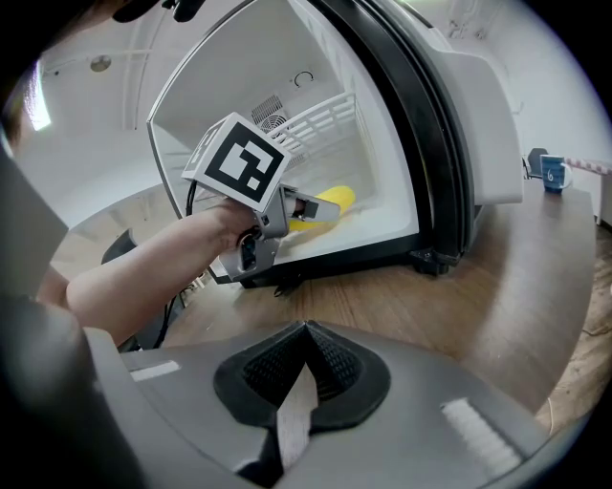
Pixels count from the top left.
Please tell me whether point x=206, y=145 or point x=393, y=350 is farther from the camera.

Point x=206, y=145.

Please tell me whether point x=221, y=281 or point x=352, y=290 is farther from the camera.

Point x=221, y=281.

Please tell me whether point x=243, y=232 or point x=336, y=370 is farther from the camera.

Point x=243, y=232.

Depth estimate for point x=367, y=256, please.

17.3 cm.

